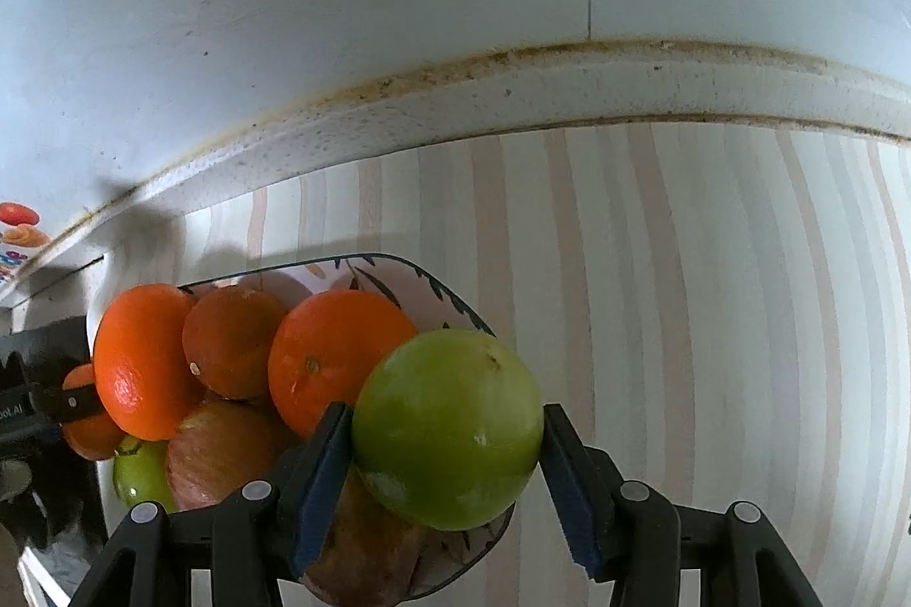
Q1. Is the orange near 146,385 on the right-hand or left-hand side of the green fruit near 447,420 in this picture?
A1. left

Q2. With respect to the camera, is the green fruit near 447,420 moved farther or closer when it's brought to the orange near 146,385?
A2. farther

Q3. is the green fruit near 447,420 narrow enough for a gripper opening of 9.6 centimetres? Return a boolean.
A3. true

